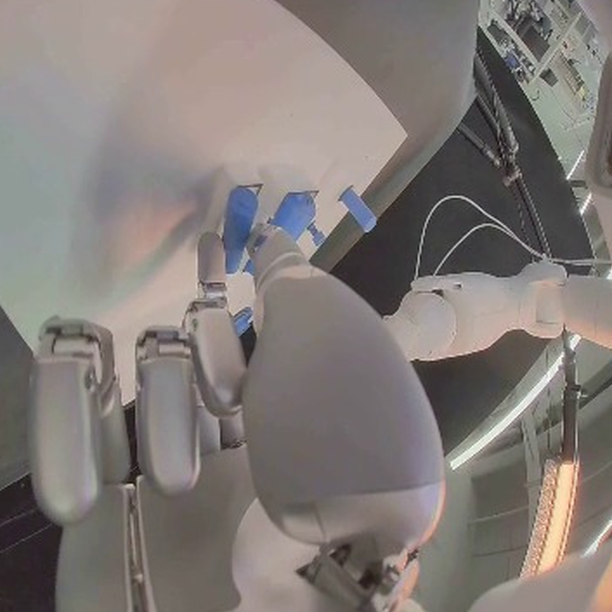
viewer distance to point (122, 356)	15 cm
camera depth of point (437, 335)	33 cm
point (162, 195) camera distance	8 cm
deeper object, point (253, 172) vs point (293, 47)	Point (253, 172)
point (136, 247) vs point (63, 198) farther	Point (136, 247)
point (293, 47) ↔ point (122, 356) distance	21 cm
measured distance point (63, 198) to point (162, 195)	4 cm
